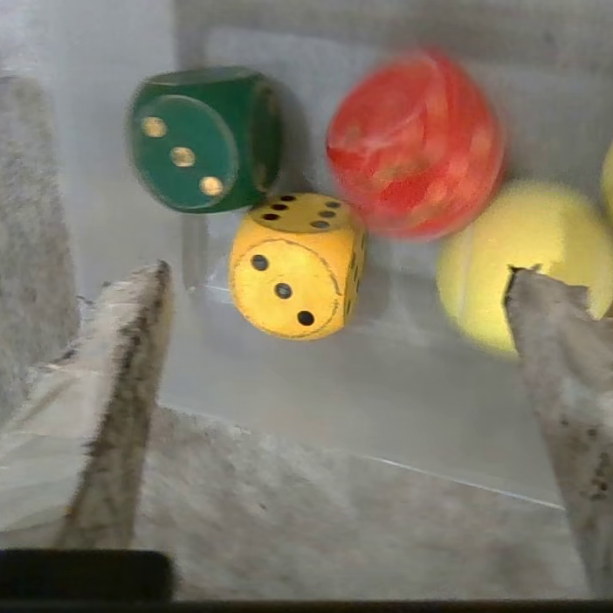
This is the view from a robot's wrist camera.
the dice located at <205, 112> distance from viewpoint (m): 0.20
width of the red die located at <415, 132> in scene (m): 0.05
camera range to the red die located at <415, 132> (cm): 17
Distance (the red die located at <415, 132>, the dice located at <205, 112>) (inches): 3
